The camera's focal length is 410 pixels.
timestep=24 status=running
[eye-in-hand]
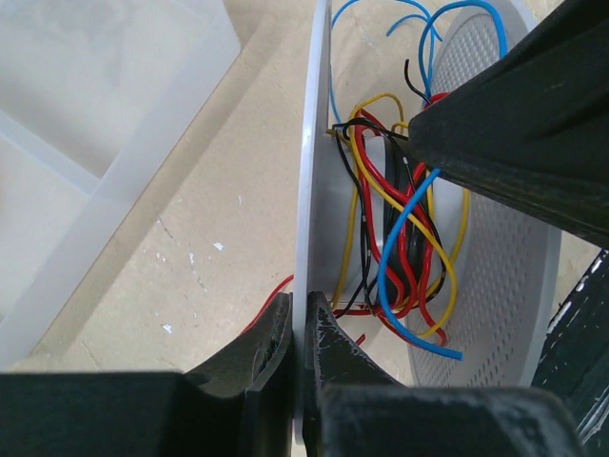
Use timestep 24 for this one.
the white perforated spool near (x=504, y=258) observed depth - 0.125m.
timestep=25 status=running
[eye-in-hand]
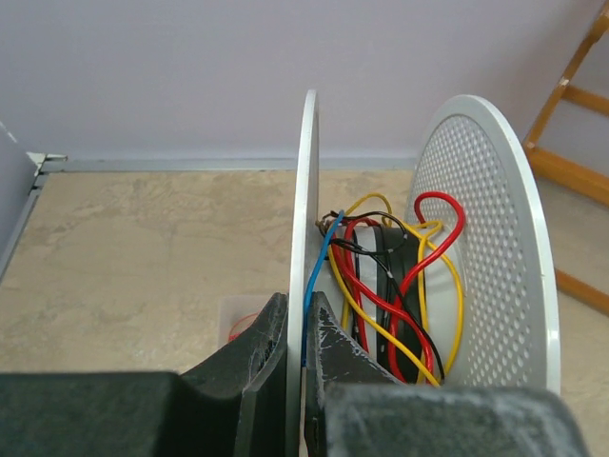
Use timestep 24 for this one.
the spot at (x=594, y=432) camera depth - 0.282m.
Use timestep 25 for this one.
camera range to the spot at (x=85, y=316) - 0.541m.
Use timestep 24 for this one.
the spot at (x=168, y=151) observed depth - 0.303m.
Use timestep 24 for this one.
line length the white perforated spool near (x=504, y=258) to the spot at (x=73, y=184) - 0.285m.
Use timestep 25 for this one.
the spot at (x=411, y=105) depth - 0.579m.
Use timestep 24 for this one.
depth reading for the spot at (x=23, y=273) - 0.308m.
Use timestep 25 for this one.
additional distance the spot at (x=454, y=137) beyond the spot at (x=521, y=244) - 0.051m.
